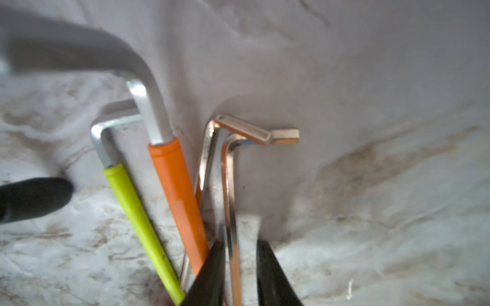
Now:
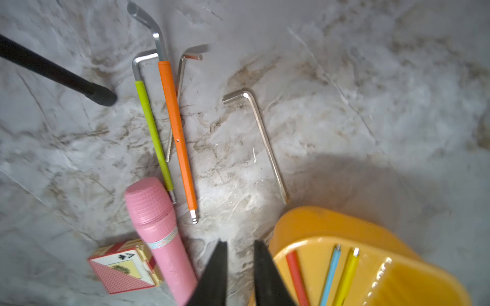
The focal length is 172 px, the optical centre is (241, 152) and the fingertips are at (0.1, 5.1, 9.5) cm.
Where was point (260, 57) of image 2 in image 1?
[417, 126]
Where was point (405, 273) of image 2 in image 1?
out of view
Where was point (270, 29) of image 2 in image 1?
out of view
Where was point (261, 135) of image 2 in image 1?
[374, 266]
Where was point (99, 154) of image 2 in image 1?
[62, 261]
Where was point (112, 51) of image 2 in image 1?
[42, 99]
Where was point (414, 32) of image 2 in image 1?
out of view
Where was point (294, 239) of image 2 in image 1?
out of view
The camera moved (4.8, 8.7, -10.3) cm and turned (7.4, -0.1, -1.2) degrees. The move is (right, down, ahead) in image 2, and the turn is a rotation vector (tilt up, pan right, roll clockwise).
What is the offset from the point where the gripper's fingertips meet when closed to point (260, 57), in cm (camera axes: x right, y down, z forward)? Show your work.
Match in image 1: (417, 126)
Lens distortion: small
Corrected for the turn = (417, 126) rotated by (-7.4, 0.1, 1.2) degrees = (416, 152)
Disparity in x = 416 − 260 = 156 px
Pixels from centre = 416 − 241 = 175 px
Depth = (focal length × move right − pixels from centre × move ahead) / disparity = (172 × 4.8 − 175 × (-10.3)) / 156 = (825.6 − (-1802.5)) / 156 = 2628.1 / 156 = 16.8 cm
Right of the camera ≈ 1.8 cm
Down from the camera ≈ -8.6 cm
Offset = (right, down, depth) − fingertips = (1.8, -8.6, 16.8) − (0.1, 5.1, 9.5) = (1.7, -13.7, 7.3) cm
Between the fingers? no
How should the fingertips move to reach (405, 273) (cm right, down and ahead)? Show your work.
Match in image 1: out of view, so can't triangulate
Depth ≈ 18.4 cm
Right of the camera ≈ 17.6 cm
Down from the camera ≈ 12.2 cm
Offset = (right, down, depth) − fingertips = (17.6, 12.2, 18.4) − (0.1, 5.1, 9.5) = (17.5, 7.1, 8.9) cm
Between the fingers? no
